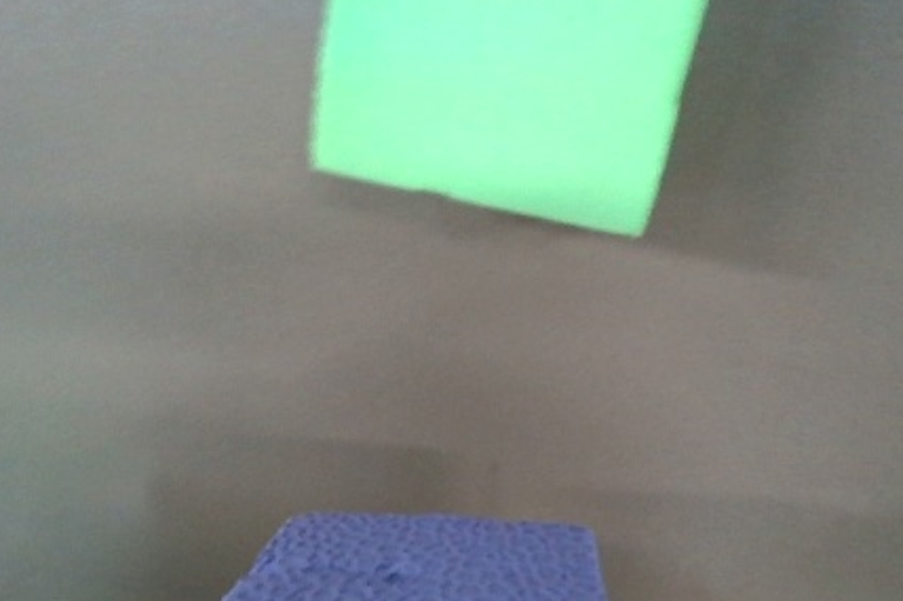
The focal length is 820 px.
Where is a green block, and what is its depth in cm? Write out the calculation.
Position in the image: (522, 47)
Endpoints: (323, 23), (689, 66)
Size in the image = sqrt((689 - 323)^2 + (66 - 23)^2) = 369 px
Actual size: about 5.8 cm
Depth = focal length * actual size / size in the image = 820 * 5.8 / 369 = 12.9 cm
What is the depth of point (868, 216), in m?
0.182
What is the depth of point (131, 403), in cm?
23.7
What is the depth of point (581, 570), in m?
0.135
